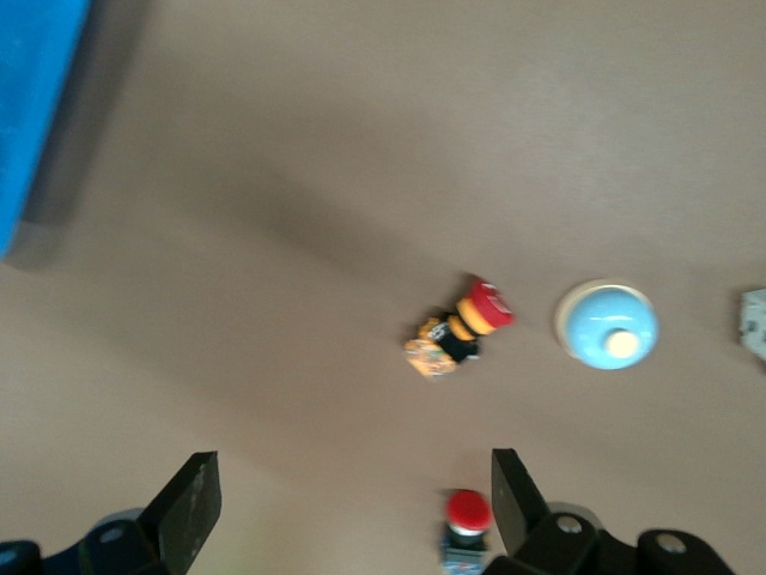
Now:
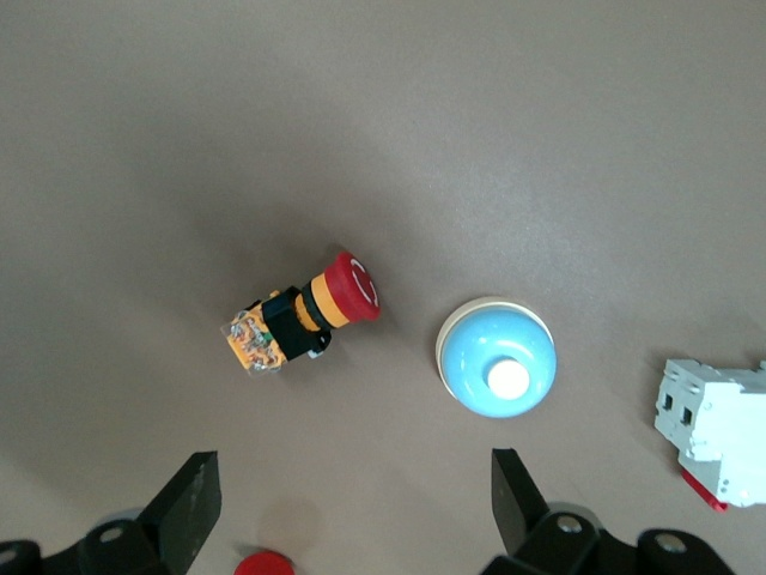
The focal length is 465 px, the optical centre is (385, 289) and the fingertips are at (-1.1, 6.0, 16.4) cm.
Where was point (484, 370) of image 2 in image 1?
[601, 341]
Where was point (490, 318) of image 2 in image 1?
[597, 301]
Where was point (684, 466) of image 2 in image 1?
out of view
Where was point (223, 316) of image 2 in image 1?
[395, 342]
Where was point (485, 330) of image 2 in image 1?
[595, 311]
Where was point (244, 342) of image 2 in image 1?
[421, 359]
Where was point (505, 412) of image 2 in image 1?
[623, 364]
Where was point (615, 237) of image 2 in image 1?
[684, 212]
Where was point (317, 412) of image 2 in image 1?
[479, 391]
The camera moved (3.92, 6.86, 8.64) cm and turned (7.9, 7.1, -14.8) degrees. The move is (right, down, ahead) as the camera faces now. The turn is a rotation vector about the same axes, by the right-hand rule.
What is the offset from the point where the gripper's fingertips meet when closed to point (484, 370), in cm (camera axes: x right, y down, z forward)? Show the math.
In image 1: (601, 341)
Lens distortion: small
Corrected for the turn = (601, 341) rotated by (-7.9, -7.1, 14.8) degrees = (513, 449)
Disparity in y = 449 − 370 = 79 px
Pixels from centre = 449 − 289 = 160 px
Depth = (focal length × move down − pixels from centre × move ahead) / disparity = (465 × 6.86 − 160 × 8.64) / 79 = (3189.9 − 1382.4) / 79 = 1807.5 / 79 = 22.9 cm
Right of the camera = (x − centre x) × depth / focal length = (484 − 385) × 22.9 / 465 = 4.9 cm
Down from the camera = (y − centre y) × depth / focal length = (370 − 289) × 22.9 / 465 = 4.0 cm
From the fingertips = (right, down, depth) − fingertips = (4.9, 4.0, 22.9) − (-1.1, 6.0, 16.4) = (6.0, -2.0, 6.5) cm
Between the fingers? no
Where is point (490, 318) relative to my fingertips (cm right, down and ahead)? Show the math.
In image 1: (597, 301)
Lens distortion: small
Corrected for the turn = (597, 301) rotated by (-7.9, -7.1, 14.8) degrees = (517, 409)
Disparity in y = 409 − 318 = 91 px
Pixels from centre = 409 − 289 = 120 px
Depth = (focal length × move down − pixels from centre × move ahead) / disparity = (465 × 6.86 − 120 × 8.64) / 91 = (3189.9 − 1036.8) / 91 = 2153.1 / 91 = 23.7 cm
Right of the camera = (x − centre x) × depth / focal length = (490 − 385) × 23.7 / 465 = 5.4 cm
Down from the camera = (y − centre y) × depth / focal length = (318 − 289) × 23.7 / 465 = 1.5 cm
From the fingertips = (right, down, depth) − fingertips = (5.4, 1.5, 23.7) − (-1.1, 6.0, 16.4) = (6.5, -4.5, 7.3) cm
Between the fingers? no
